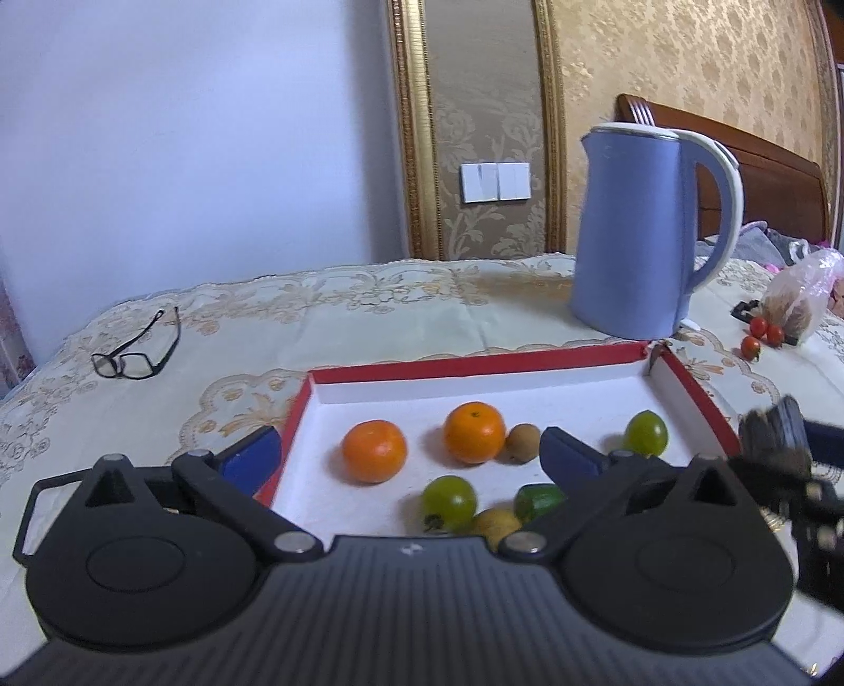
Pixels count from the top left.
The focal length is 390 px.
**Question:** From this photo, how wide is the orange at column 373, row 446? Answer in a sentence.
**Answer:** I'd put it at 42mm.

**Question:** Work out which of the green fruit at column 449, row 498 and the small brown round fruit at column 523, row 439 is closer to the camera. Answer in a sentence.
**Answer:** The closer one is the green fruit.

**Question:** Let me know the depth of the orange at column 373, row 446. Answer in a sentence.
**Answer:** Its depth is about 242mm.

